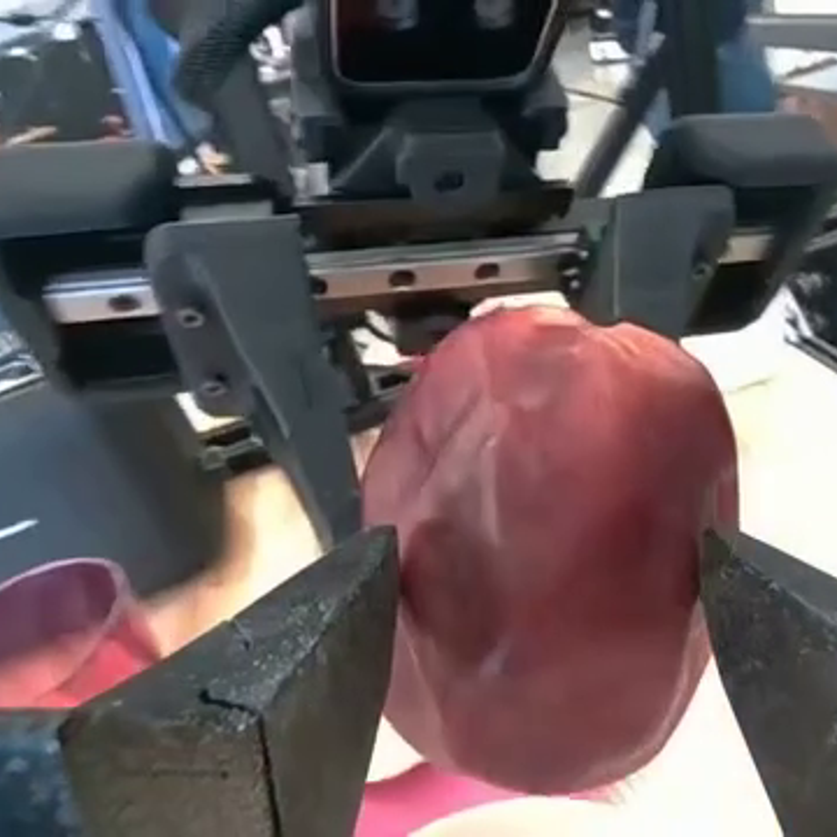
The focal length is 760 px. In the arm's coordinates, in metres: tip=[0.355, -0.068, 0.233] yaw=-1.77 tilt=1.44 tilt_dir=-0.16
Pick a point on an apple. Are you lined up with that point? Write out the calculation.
Apple: pixel (547, 535)
Going straight down, the gripper lands at: (553, 556)
Gap right in the image ≈ 0.001 m
Gap up in the image ≈ -0.003 m
Image right, in the arm's axes = (cos(yaw), sin(yaw)) = (cos(-1.77), sin(-1.77)) = (-0.198, -0.980)
Image up, in the arm's axes = (-sin(yaw), cos(yaw)) = (0.980, -0.198)
Move = gap right × image right + gap up × image up = 0.001 × (-0.198, -0.980) + (-0.003) × (0.980, -0.198) = (-0.003, 0.000) m
Target = tip + move = (0.355, -0.068) + (-0.003, 0.000) = (0.352, -0.068) m
Length of the move = √((-0.003)² + 0.000²) = 0.003 m
Lined up (within 0.02 m)? 0.003 < 0.02, so yes
